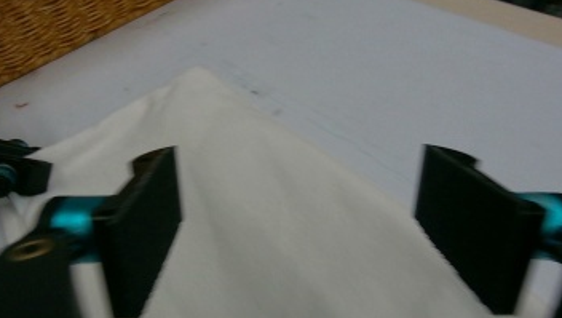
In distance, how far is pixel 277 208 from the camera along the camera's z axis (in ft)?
0.704

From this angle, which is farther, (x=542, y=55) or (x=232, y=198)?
(x=542, y=55)

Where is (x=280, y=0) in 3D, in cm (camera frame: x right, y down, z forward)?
(-0.1, -17.4, 38.6)

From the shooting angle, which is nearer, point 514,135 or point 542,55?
point 514,135

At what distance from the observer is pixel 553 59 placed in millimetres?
294

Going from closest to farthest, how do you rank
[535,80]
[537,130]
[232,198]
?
1. [232,198]
2. [537,130]
3. [535,80]

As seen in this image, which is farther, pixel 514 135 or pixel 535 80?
pixel 535 80

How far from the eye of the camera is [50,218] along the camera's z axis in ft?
0.238

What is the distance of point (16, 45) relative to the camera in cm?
29.8

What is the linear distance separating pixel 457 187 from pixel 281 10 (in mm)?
329

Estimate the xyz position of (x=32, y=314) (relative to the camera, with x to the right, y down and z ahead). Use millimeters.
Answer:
(-36, 23, 48)

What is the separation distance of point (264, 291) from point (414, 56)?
23.7 cm

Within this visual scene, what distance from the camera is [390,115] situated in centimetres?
26.2

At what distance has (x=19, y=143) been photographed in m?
0.255

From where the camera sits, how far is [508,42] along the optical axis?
31.4cm

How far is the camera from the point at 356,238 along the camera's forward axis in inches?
7.85

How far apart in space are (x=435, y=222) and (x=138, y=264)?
0.080 meters

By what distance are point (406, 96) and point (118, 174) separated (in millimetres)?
222

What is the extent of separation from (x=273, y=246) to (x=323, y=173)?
6.1cm

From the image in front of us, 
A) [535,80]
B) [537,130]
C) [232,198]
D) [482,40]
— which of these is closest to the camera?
[232,198]

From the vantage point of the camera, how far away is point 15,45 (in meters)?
0.297

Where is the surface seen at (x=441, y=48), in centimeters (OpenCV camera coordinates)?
(14.0, -9.7, 31.3)

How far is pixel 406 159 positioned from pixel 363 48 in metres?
0.131
